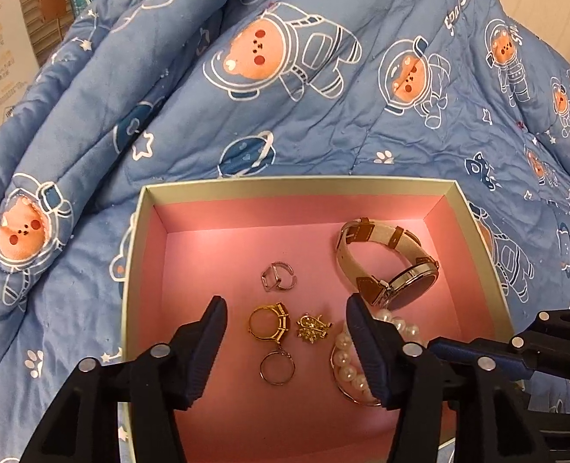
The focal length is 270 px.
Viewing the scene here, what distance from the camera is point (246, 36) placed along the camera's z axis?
142 millimetres

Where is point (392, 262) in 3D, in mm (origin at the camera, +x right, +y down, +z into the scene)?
(73, 21, 169)

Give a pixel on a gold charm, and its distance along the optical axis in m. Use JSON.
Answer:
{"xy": [313, 327], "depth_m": 0.141}

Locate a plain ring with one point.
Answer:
(278, 368)

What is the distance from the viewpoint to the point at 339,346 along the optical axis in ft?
0.456

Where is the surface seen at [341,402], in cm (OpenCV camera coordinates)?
(3.1, 9.5, 12.3)

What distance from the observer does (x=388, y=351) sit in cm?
7.6

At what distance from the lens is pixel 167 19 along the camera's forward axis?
0.380 ft

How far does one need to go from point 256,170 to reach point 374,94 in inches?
4.77

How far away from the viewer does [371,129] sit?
0.710 ft

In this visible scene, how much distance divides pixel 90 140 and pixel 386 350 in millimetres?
185

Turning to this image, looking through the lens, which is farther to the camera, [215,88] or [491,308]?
[215,88]

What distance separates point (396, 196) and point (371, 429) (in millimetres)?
145

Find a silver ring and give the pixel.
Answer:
(278, 278)

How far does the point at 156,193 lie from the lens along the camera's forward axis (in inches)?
5.07

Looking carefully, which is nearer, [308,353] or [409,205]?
[308,353]

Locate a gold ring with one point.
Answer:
[270,322]

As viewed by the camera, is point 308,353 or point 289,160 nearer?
point 308,353

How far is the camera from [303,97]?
0.592 ft

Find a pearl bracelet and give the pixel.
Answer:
(349, 368)

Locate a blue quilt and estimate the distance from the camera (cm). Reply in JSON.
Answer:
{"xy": [332, 91], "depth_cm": 18.3}

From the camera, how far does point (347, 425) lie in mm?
116

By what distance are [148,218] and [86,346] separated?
0.292ft
